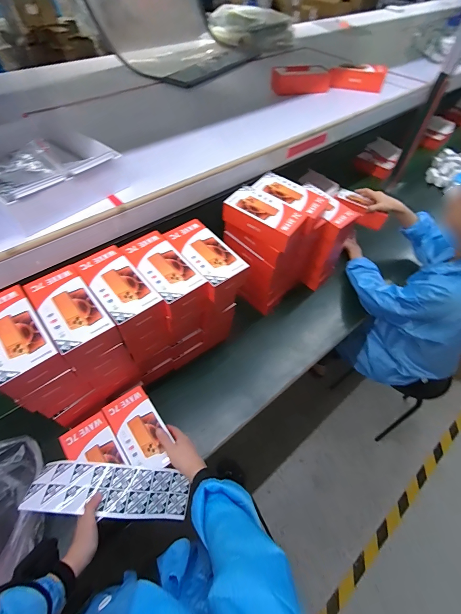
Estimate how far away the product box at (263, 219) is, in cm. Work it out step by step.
Opposite edges: (224, 201), (295, 235)
Physical size ≈ 19.4 cm
Size in the image = √((295 − 224)² + (235 − 201)²) = 79 px
Focal length ≈ 300 px
Depth = focal length × physical size ÷ size in the image = 300 × 19.4 ÷ 79 = 73.7 cm
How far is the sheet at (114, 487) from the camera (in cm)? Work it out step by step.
Opposite edges: (30, 485), (188, 498)
Physical size ≈ 30.2 cm
Size in the image = √((188 − 30)² + (498 − 485)²) = 159 px
Depth = focal length × physical size ÷ size in the image = 300 × 30.2 ÷ 159 = 57.0 cm
